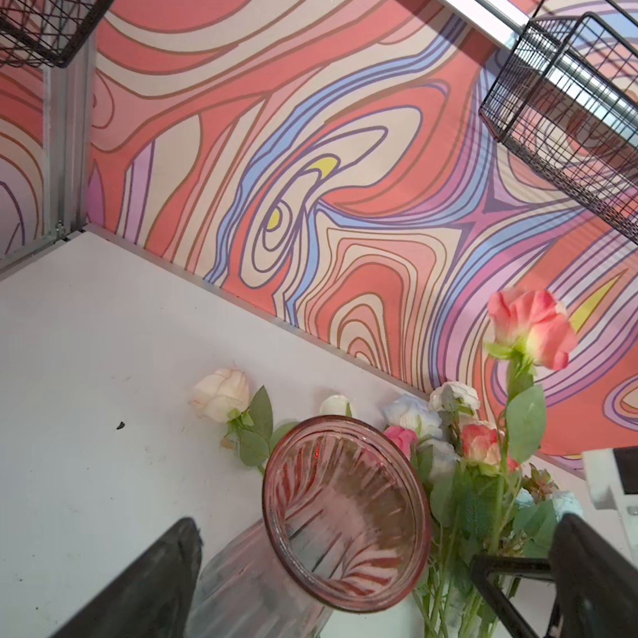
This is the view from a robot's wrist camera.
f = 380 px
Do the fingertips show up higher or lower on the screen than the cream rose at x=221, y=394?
The fingertips are lower in the picture.

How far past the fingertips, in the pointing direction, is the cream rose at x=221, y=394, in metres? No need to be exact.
About 0.27 m along the axis.

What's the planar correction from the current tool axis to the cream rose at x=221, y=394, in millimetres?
Go 158 mm to the left and 155 mm down.

